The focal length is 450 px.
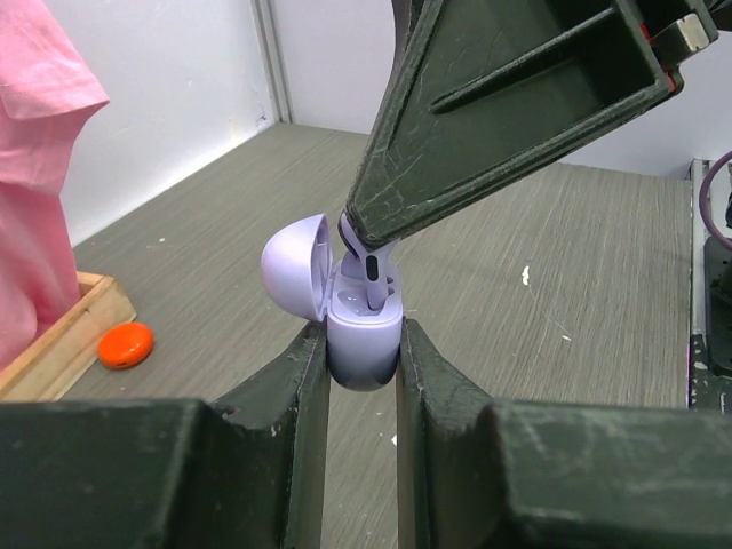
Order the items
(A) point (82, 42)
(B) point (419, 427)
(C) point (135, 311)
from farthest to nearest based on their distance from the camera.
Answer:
(A) point (82, 42) > (C) point (135, 311) > (B) point (419, 427)

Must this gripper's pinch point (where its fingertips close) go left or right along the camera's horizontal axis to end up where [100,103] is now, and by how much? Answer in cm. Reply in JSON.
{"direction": "left", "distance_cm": 18.8}

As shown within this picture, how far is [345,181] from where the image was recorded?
2.207 feet

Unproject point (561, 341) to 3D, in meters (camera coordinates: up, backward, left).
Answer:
(-0.059, -0.404, -0.176)

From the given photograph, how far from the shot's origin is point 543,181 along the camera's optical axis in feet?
2.052

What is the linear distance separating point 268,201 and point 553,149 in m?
0.570

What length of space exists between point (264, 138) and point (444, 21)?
0.770 metres

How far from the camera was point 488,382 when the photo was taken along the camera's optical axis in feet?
1.234

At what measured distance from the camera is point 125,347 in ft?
1.369

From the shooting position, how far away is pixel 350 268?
12.2 centimetres

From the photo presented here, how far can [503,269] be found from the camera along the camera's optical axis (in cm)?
48.8

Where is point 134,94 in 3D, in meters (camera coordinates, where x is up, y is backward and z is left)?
(0.265, -0.649, 0.339)

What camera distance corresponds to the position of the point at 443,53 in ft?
0.354

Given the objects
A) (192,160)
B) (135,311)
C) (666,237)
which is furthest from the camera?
(192,160)

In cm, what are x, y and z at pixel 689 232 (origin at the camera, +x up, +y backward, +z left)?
(5.0, -51.2, -37.3)

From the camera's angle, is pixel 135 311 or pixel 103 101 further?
pixel 135 311

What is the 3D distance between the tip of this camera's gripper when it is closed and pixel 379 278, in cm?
3.7

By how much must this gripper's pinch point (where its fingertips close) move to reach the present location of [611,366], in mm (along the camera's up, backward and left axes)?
(-60, -229, -211)

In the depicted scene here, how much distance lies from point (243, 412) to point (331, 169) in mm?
664

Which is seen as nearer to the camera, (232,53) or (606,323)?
(606,323)

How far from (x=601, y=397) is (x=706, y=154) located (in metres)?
0.481

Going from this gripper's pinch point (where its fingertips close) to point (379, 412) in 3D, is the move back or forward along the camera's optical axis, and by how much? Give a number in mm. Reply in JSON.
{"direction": "forward", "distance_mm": 214}

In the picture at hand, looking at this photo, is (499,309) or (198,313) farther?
(198,313)

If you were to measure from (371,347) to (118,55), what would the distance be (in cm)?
68.9

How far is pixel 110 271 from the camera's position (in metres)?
0.543

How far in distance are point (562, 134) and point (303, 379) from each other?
8.5 cm

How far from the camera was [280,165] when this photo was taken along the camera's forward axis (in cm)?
73.3
